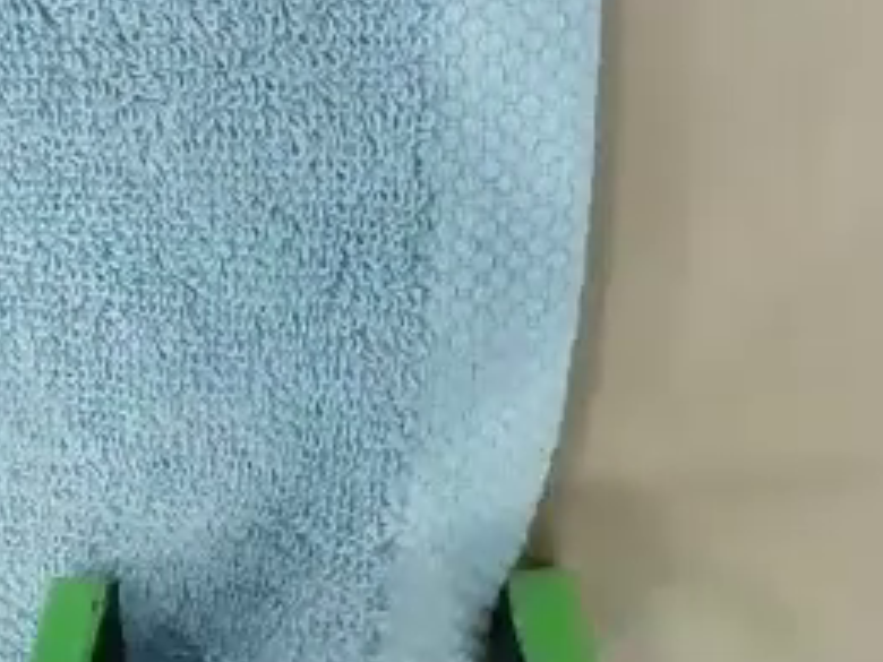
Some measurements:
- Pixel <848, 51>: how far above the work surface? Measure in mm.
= 0
